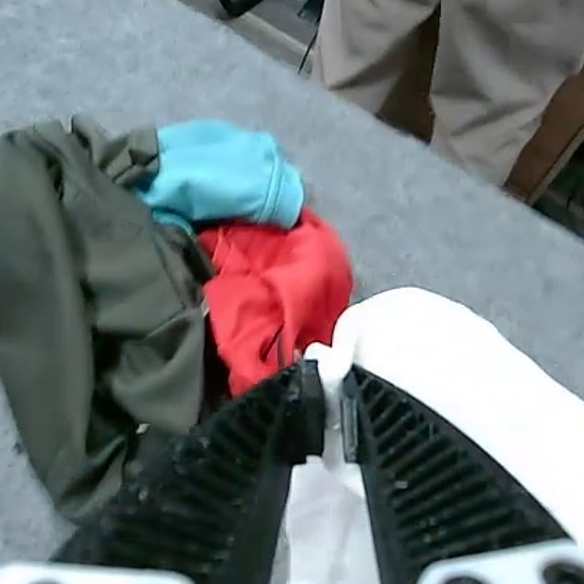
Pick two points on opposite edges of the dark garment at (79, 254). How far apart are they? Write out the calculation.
Physical size ≈ 22.2 cm
Edges: (33, 127), (148, 441)
Size in the image = √((148 - 33)² + (441 - 127)²) = 334 px
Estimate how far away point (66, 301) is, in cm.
38.7
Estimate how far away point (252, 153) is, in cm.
47.2
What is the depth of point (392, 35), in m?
0.826
